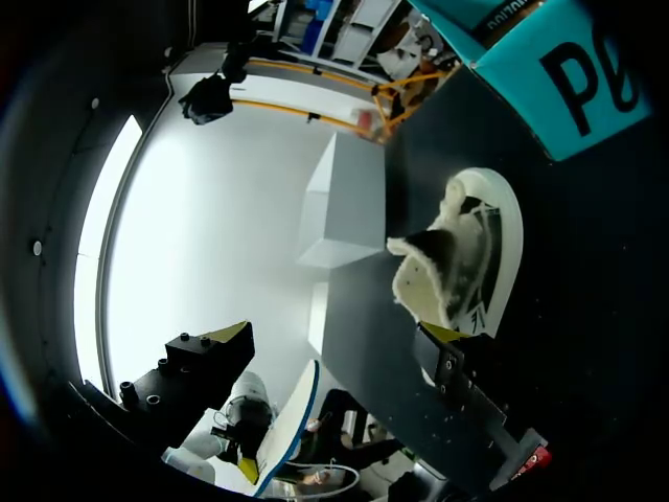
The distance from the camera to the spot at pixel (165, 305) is 129.0 cm.
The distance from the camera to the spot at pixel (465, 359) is 6.2 cm.
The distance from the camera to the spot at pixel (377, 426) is 134.8 cm.
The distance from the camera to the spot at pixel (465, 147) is 27.1 cm.
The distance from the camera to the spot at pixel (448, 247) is 17.3 cm.
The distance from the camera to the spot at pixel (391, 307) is 41.3 cm.
